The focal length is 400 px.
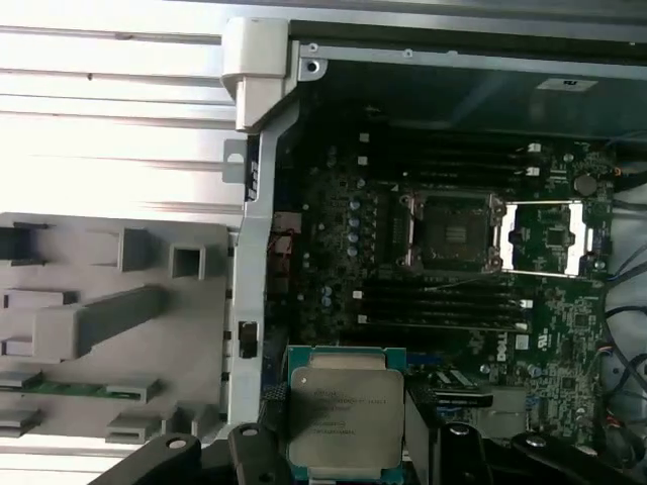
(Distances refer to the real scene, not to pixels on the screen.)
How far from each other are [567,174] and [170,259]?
14.17 inches

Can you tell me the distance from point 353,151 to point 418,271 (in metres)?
0.122

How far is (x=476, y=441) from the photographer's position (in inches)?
4.03

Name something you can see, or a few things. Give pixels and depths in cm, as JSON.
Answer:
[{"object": "socket", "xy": [452, 232], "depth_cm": 35.8}, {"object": "cpu", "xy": [344, 414], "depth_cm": 14.4}]

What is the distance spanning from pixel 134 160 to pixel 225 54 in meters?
0.208

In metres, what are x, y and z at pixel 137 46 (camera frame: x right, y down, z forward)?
(-0.175, -0.189, 0.373)

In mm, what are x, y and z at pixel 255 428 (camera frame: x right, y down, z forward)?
(-19, 49, 108)

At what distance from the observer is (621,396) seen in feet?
1.207

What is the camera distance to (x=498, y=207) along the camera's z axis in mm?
354

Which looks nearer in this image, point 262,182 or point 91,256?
point 262,182

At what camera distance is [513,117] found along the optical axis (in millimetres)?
316

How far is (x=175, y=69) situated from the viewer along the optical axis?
374 mm

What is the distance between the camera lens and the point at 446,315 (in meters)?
0.359

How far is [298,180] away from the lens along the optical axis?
0.359m

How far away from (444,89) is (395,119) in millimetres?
76

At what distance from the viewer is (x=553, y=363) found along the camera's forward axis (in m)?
0.364

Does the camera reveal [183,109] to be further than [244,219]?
Yes

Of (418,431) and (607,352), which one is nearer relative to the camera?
(418,431)
